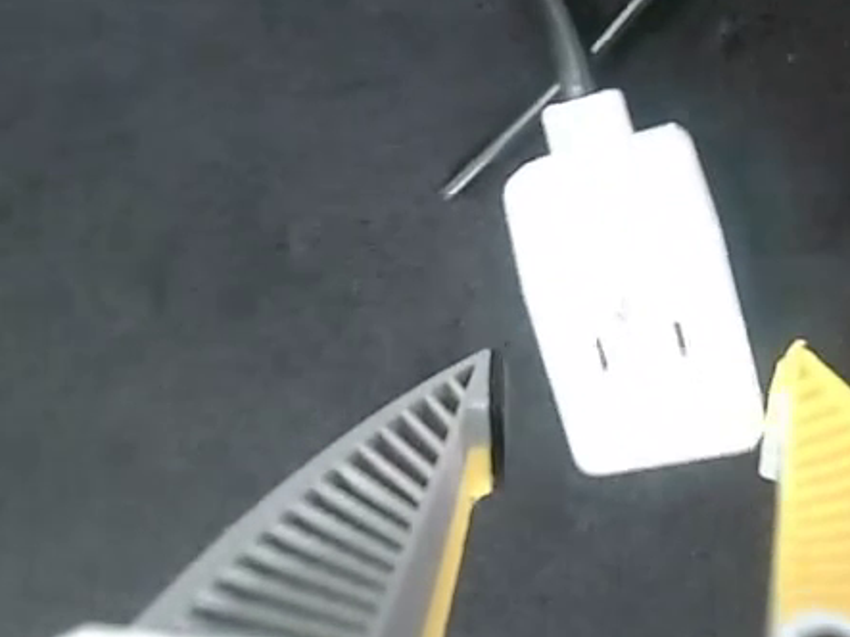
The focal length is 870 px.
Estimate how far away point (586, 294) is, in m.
0.118
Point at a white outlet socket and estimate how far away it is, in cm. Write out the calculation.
Location: (632, 304)
Edges: (580, 99), (673, 463)
Size in pixels = √((673 - 580)² + (463 - 99)²) = 376 px
True size ≈ 5.3 cm
Distance = focal length × true size / size in pixels = 870 × 5.3 / 376 = 12.3 cm
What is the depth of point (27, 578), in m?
0.179
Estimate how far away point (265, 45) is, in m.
0.137
